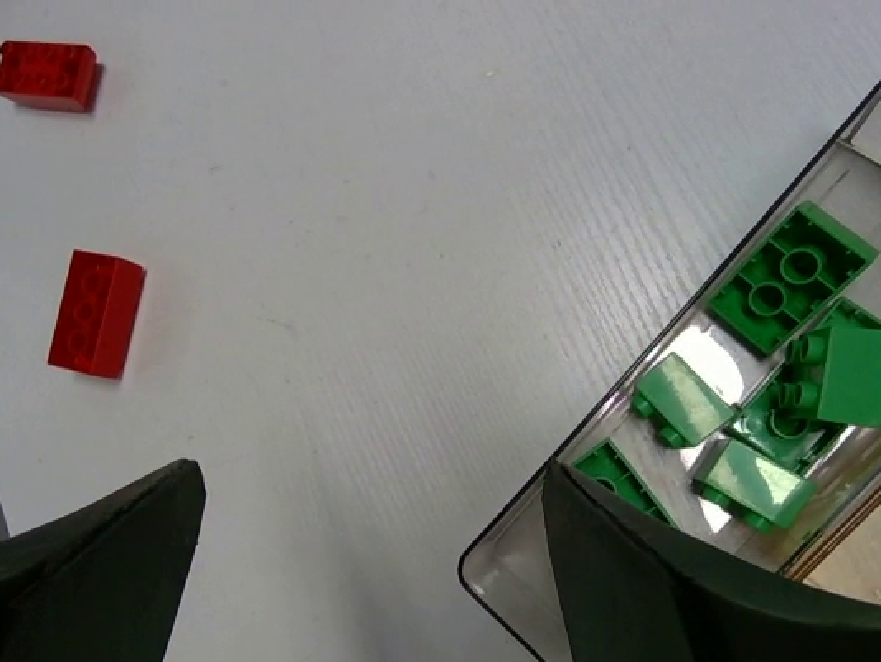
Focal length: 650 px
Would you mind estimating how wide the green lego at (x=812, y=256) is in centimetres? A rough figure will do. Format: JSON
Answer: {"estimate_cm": 3}
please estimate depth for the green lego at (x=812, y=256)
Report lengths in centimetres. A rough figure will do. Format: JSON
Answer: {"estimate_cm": 24}
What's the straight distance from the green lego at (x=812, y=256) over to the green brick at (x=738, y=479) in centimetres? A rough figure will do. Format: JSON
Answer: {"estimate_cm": 9}
